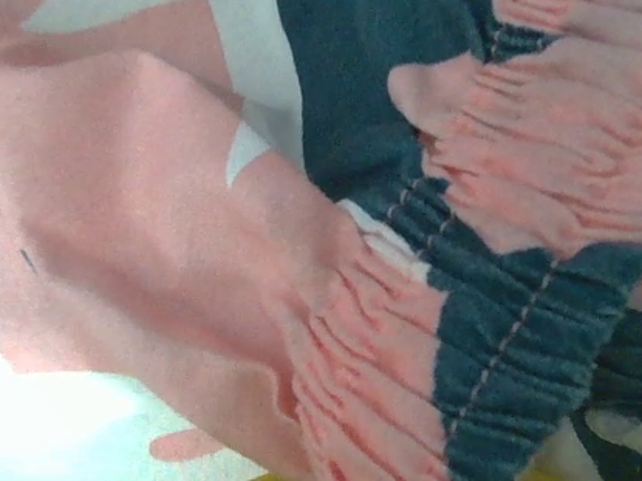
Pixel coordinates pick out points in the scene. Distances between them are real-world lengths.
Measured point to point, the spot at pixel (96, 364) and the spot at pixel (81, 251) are 0.020 m apart.
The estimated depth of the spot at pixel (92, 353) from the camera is 0.104 m.
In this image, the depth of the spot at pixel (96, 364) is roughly 0.104 m.
